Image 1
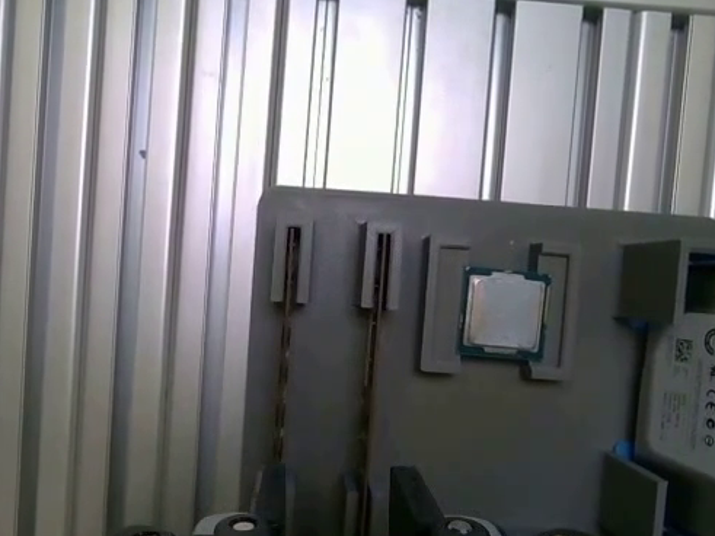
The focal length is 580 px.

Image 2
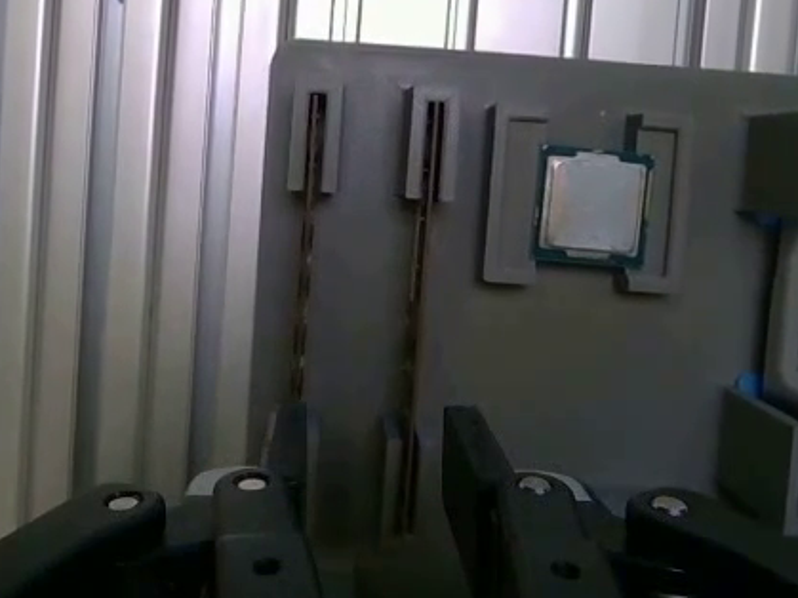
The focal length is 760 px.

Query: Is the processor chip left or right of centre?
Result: Right
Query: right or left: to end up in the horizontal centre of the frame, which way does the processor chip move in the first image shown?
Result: Left
